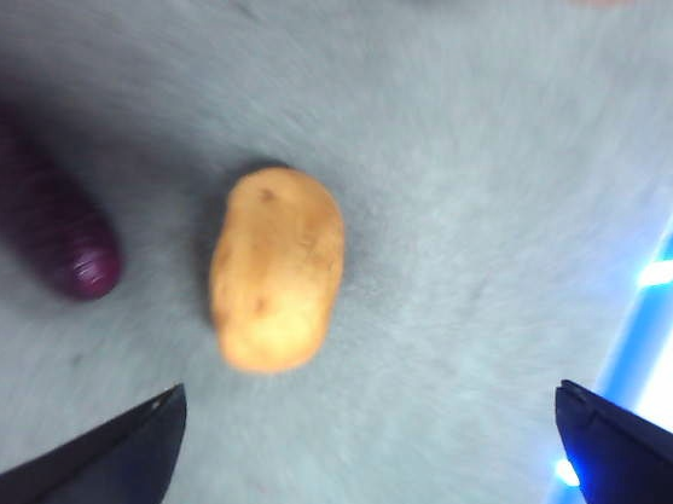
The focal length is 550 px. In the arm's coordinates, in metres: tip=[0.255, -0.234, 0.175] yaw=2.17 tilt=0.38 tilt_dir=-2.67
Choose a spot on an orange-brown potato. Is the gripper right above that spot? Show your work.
Orange-brown potato: pixel (279, 256)
Going straight down, the gripper lands at: (359, 347)
Gap right in the picture ≈ -0.034 m
Gap up in the picture ≈ 0.044 m
Picture right, in the arm's axes = (cos(yaw), sin(yaw)) = (cos(2.17), sin(2.17)) = (-0.564, 0.826)
Picture up, in the arm's axes = (-sin(yaw), cos(yaw)) = (-0.826, -0.564)
Move = gap right * picture right + gap up * picture up = -0.034 * (-0.564, 0.826) + 0.044 * (-0.826, -0.564) = (-0.017, -0.053) m
Goal = tip + move = (0.255, -0.234) + (-0.017, -0.053) = (0.238, -0.287) m
Distance to move = sqrt((-0.017)^2 + (-0.053)^2) = 0.056 m
Lined up (within 0.02 m)? 0.056 >= 0.02, so no
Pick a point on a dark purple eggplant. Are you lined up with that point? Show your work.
Dark purple eggplant: pixel (34, 204)
Going straight down, the gripper lands at: (359, 347)
Gap right in the picture ≈ -0.144 m
Gap up in the picture ≈ 0.069 m
Picture right, in the arm's axes = (cos(yaw), sin(yaw)) = (cos(2.17), sin(2.17)) = (-0.564, 0.826)
Picture up, in the arm's axes = (-sin(yaw), cos(yaw)) = (-0.826, -0.564)
Move = gap right * picture right + gap up * picture up = -0.144 * (-0.564, 0.826) + 0.069 * (-0.826, -0.564) = (0.024, -0.158) m
Goal = tip + move = (0.255, -0.234) + (0.024, -0.158) = (0.279, -0.392) m
Distance to move = sqrt(0.024^2 + (-0.158)^2) = 0.160 m
Lined up (within 0.02 m)? 0.160 >= 0.02, so no
